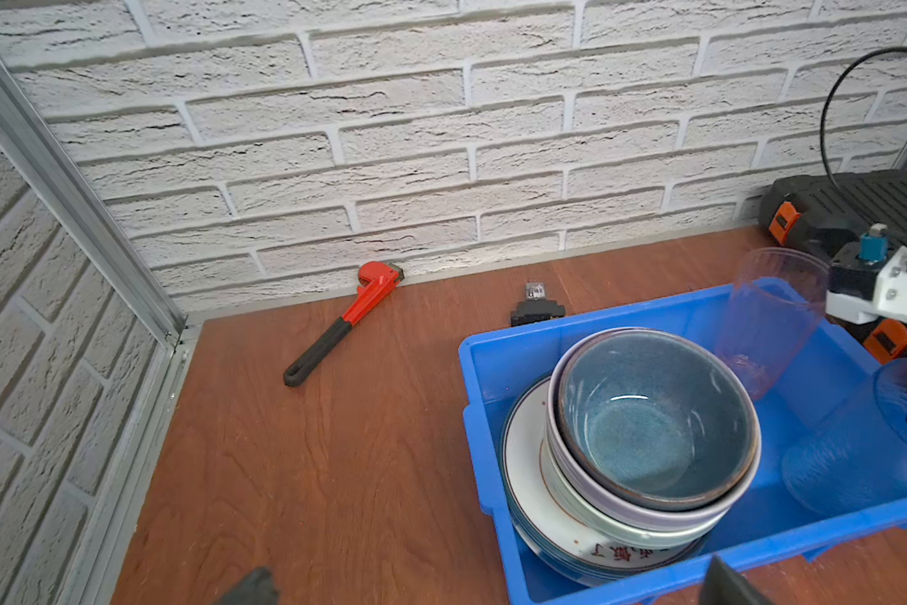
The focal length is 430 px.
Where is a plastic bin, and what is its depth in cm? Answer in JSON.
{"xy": [751, 554], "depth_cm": 29.2}
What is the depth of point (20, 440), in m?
0.41
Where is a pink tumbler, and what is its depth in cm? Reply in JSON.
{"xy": [764, 318], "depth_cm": 40.0}
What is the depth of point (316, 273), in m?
0.66
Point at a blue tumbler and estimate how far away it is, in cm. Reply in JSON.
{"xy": [870, 458], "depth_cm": 32.8}
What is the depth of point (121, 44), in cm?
43.9
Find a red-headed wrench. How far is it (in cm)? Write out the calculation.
Pixel: (345, 318)
Edge pixels: (285, 372), (391, 264)
Span in the image = √((391 - 285)² + (372 - 264)²) = 151 px
True span ≈ 20.7 cm
Distance from the camera = focal length × true span / span in the image = 430 × 20.7 / 151 = 58.9 cm
